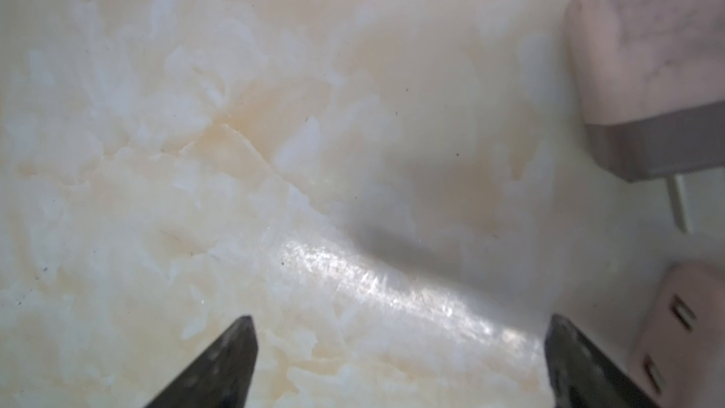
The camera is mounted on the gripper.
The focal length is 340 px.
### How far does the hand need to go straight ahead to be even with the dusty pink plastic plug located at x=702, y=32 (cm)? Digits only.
1.0

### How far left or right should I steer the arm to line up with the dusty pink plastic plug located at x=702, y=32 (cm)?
right: 6.1

